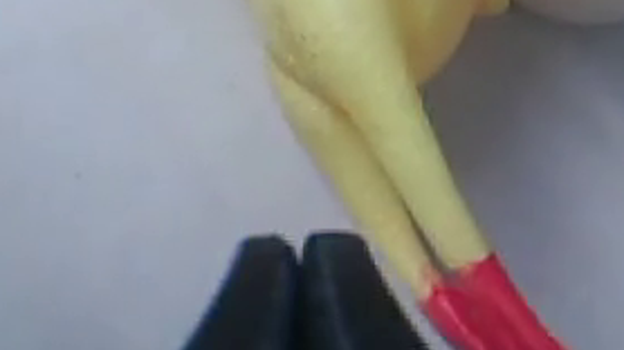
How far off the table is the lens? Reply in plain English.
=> It's 386mm up.
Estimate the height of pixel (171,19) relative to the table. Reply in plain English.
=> Its height is 0mm.
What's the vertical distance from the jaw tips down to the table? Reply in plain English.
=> I'd estimate 262mm.
